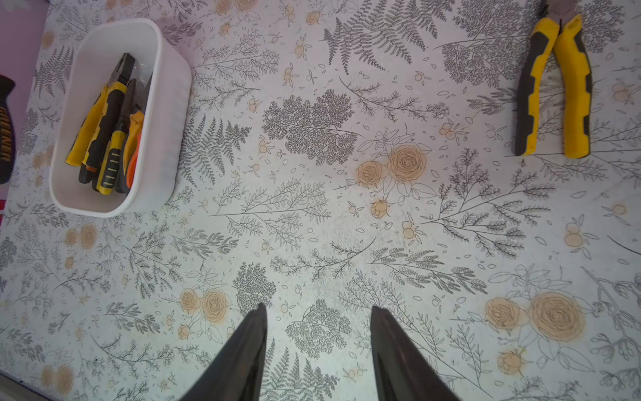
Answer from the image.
1. Please identify which of the yellow-handled pliers and the white storage box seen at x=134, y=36 is closest to the gripper fingertips.
the yellow-handled pliers
